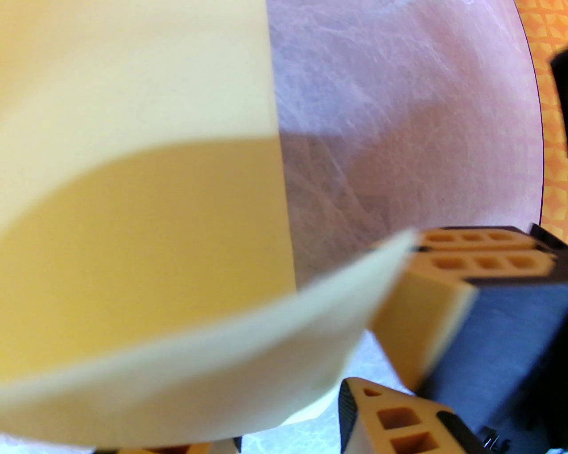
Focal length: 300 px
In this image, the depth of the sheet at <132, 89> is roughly 6 centimetres.
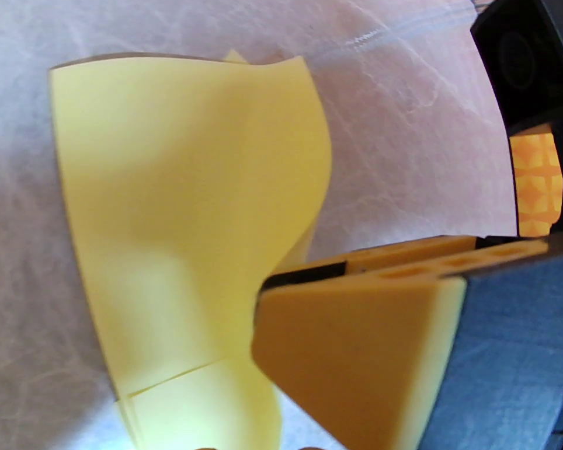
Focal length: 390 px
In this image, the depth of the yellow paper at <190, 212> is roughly 12 centimetres.
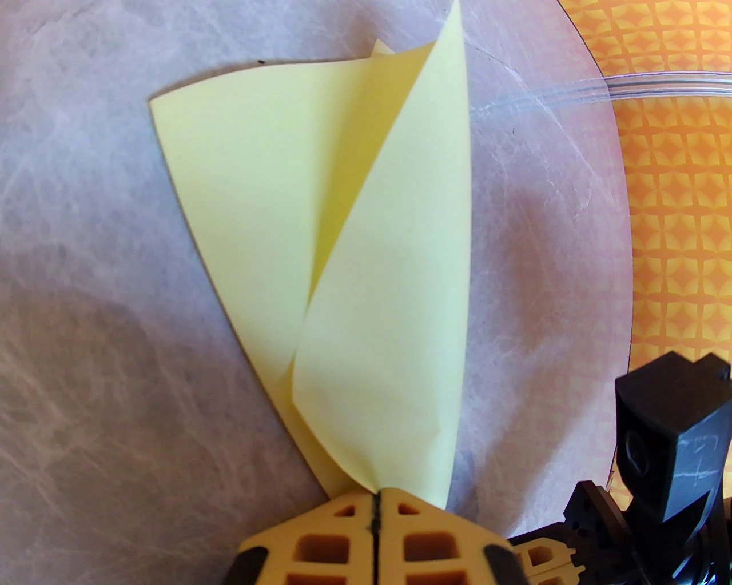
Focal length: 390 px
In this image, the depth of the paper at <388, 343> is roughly 9 centimetres.
